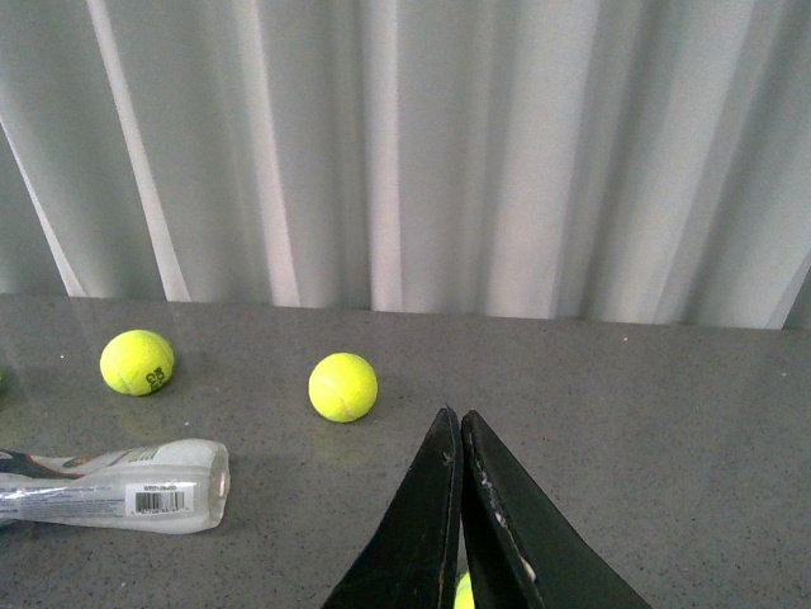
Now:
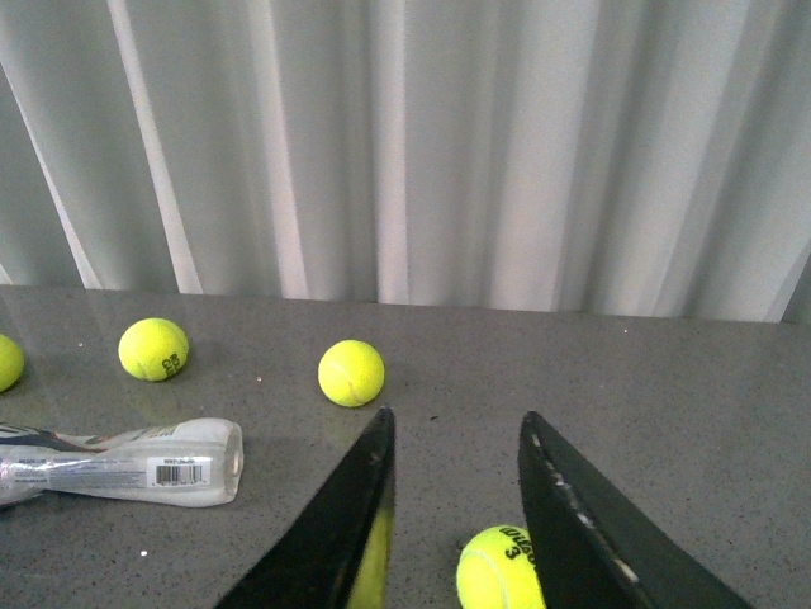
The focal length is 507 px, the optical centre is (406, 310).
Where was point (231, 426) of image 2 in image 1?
[216, 448]
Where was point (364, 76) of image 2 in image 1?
[355, 77]
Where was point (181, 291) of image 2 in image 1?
[168, 298]
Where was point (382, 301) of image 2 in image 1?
[375, 308]
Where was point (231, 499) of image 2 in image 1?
[216, 524]
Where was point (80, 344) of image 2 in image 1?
[62, 356]
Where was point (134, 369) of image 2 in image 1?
[117, 384]
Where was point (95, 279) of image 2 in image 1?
[79, 287]
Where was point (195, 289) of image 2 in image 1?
[183, 297]
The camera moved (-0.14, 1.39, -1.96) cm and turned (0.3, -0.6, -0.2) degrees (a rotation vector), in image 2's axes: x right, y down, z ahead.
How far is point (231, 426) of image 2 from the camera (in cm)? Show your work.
In image 1: (216, 448)
Lens distortion: small
With the camera's turn undone = (216, 448) rotated by (-0.3, 0.6, 0.2) degrees = (221, 450)
Parallax in y = 450 - 426 = 24 px
Pixels from centre = 450 - 310 = 140 px
Depth = (focal length * move down - pixels from centre * move ahead) / parallax = (507 * 1.39 - 140 * (-1.96)) / 24 = (704.73 - (-274.4)) / 24 = 979.13 / 24 = 40.8 cm
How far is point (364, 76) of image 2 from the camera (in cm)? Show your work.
In image 1: (355, 77)
Lens distortion: small
With the camera's turn undone = (355, 77) rotated by (-0.3, 0.6, 0.2) degrees = (361, 80)
Parallax in y = 80 - 76 = 4 px, too small to triangulate
Depth by eye ~ 59.0 cm
